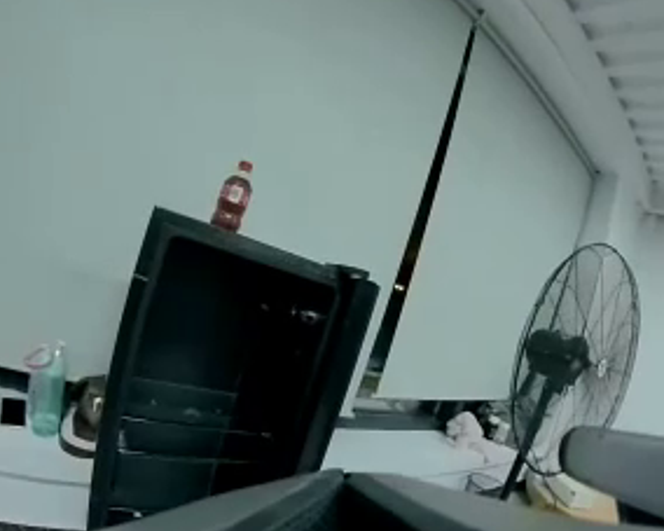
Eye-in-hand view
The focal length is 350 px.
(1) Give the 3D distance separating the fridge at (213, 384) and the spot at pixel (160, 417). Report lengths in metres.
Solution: 0.162 metres
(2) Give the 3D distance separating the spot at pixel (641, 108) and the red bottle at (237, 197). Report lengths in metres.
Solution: 2.862 metres
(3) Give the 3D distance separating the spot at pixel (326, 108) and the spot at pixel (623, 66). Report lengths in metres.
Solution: 2.041 metres
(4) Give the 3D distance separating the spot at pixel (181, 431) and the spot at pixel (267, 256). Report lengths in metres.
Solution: 0.592 metres
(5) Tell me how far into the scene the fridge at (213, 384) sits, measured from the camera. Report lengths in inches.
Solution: 34.3 inches
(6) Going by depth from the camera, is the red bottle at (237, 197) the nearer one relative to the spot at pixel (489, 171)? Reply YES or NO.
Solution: YES
